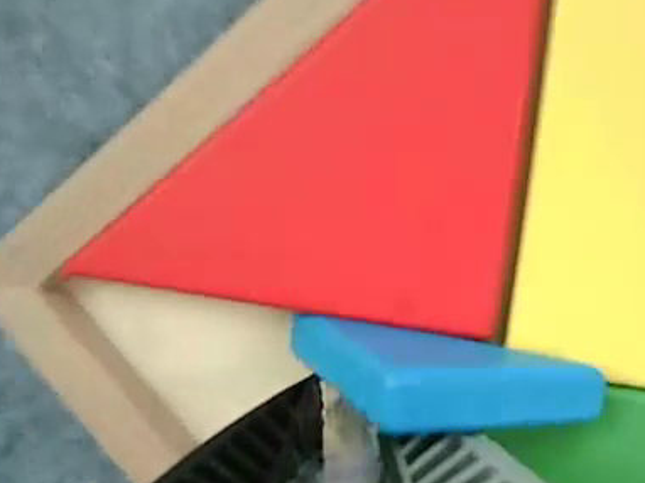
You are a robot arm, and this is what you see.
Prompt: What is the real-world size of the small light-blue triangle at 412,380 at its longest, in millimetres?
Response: ~43 mm

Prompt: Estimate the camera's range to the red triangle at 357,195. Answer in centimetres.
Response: ~11.5 cm

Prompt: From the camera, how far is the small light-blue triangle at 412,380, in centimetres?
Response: ~10.0 cm

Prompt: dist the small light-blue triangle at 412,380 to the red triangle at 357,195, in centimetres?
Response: ~3.1 cm

